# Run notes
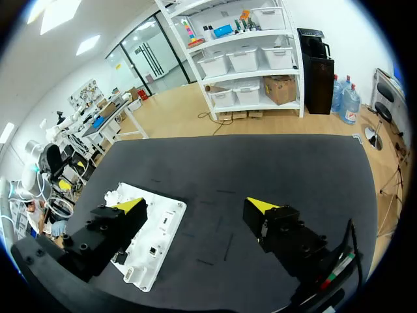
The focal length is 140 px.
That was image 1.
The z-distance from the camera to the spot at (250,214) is ninety-four millimetres.
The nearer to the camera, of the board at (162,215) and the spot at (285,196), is the spot at (285,196).
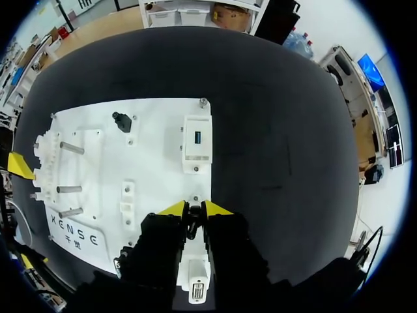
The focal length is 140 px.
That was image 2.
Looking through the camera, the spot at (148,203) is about one hundred thirty-four millimetres away.
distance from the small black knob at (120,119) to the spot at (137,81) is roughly ninety-three millimetres
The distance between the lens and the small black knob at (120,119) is one hundred thirteen millimetres.
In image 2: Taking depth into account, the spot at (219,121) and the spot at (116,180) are one hundred forty-one millimetres apart.
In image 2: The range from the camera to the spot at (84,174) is one hundred twenty-nine millimetres.
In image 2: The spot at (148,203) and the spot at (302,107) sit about two hundred seventy-two millimetres from each other.
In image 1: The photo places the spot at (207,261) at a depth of two hundred two millimetres.
